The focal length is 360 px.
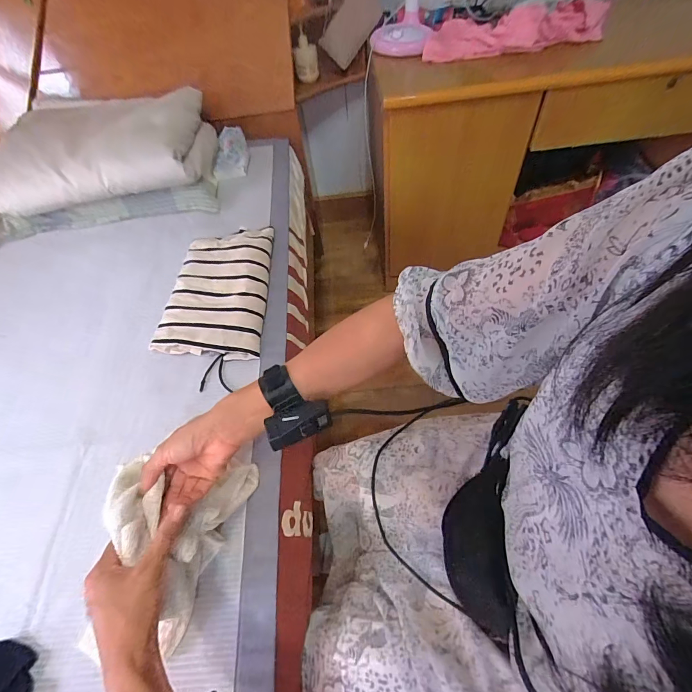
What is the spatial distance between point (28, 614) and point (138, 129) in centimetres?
93.2

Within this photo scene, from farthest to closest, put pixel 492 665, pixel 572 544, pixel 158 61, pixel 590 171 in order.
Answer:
1. pixel 590 171
2. pixel 158 61
3. pixel 492 665
4. pixel 572 544

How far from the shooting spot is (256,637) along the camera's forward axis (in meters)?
0.47

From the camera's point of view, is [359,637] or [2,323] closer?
[359,637]

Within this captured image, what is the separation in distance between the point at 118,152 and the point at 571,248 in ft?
3.20

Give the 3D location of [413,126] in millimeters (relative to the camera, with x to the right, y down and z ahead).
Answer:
(182, -588, 948)

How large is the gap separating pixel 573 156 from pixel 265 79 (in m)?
0.97

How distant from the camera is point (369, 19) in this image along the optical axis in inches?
43.38

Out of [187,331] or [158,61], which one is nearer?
[187,331]

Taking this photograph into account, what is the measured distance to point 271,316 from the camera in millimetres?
740

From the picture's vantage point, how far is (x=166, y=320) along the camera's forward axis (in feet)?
2.37

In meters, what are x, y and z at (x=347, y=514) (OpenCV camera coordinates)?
(0.004, 0.320, 0.683)

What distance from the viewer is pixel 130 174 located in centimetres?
84.2

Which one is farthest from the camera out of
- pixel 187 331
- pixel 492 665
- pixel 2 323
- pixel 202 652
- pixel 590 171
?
pixel 590 171

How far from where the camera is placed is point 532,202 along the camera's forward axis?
1.25 meters

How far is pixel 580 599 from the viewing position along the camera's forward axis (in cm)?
23.5

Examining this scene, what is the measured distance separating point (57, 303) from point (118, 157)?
0.37 metres

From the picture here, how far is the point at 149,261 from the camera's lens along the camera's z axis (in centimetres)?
88.0

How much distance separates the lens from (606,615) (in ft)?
0.70

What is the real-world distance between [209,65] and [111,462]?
3.351ft

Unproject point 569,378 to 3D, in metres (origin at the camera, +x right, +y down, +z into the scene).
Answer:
(0.165, 0.023, 0.261)

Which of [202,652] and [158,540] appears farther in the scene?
[202,652]

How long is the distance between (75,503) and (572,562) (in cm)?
68.5
